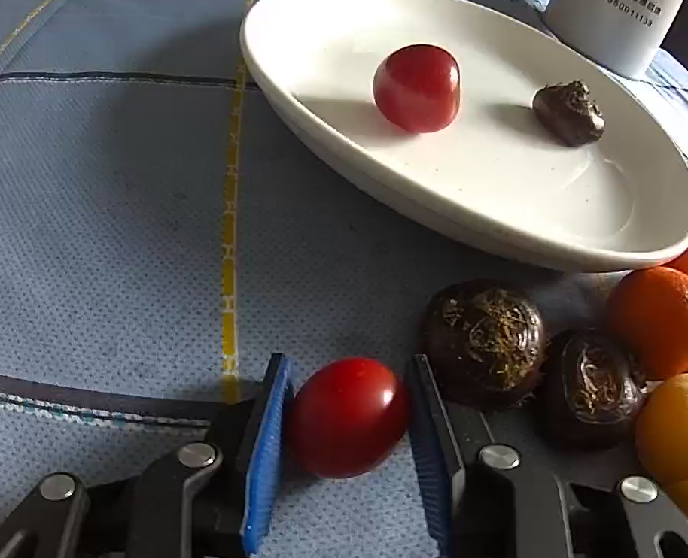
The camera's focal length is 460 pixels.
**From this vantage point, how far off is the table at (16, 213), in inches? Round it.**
5

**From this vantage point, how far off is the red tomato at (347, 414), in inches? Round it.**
4

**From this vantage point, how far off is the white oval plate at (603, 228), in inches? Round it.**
8

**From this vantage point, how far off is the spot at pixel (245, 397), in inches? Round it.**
5

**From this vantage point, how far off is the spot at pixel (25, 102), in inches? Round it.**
7

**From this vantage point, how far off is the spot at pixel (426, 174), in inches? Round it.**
7

